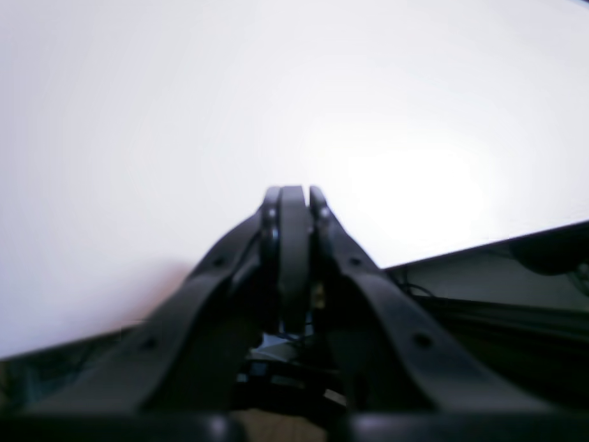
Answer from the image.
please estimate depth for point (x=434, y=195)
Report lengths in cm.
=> Somewhere near 19.3 cm.
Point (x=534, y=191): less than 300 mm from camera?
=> Yes.
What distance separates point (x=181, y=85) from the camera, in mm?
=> The depth is 196 mm.
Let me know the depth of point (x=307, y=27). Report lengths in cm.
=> It's 20.4 cm away.
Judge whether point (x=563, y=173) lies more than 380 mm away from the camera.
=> No.
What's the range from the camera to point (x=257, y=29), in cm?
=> Looks like 20.3 cm.
